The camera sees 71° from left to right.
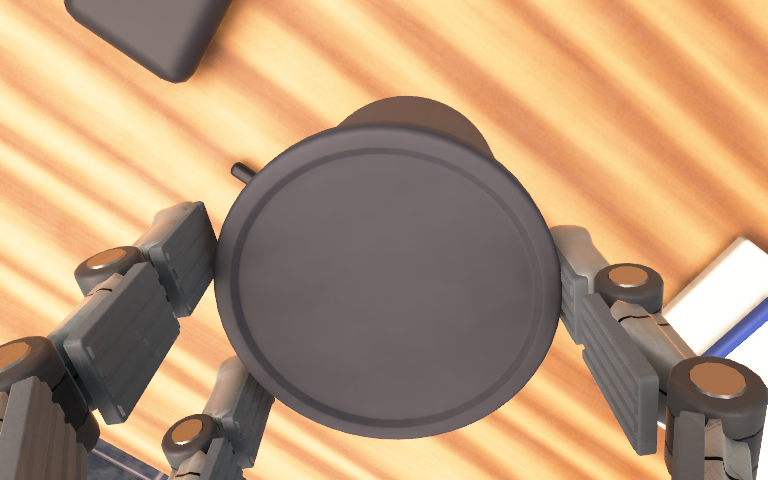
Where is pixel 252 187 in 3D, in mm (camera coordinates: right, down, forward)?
(-33, -13, 137)

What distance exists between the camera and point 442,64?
378 mm

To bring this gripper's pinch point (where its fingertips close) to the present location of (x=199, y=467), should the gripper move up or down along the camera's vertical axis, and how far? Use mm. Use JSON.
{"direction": "down", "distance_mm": 37}

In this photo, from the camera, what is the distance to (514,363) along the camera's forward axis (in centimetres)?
15.0

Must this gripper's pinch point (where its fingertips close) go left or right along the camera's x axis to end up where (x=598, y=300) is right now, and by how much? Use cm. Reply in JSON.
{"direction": "right", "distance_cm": 4.7}

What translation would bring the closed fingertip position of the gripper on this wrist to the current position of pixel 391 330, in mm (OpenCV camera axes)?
(1, 5, -2)

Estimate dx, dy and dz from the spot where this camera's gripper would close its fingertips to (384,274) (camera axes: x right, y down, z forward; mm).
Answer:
(-1, -10, -8)

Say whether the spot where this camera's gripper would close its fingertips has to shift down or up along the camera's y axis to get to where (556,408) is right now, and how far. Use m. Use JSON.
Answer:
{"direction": "down", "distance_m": 0.128}

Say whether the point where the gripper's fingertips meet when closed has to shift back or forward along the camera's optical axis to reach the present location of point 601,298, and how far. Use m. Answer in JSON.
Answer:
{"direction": "back", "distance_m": 0.031}

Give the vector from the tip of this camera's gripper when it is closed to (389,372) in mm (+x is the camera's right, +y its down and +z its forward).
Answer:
(0, 18, 3)

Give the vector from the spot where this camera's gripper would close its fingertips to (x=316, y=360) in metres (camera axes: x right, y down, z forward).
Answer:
(-0.021, 0.015, 0.004)

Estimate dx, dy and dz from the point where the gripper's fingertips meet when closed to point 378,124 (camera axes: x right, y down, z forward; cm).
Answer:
(-0.3, -4.8, -2.2)

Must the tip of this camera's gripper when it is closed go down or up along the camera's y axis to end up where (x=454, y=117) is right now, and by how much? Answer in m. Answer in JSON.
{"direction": "up", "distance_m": 0.066}

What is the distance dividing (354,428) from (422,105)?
11.7cm

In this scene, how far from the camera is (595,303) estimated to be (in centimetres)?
12.1

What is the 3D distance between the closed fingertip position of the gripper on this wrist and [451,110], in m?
0.101

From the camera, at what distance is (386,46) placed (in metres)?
0.376

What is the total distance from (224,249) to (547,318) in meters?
0.087

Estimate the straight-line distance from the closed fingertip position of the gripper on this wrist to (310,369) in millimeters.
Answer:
30
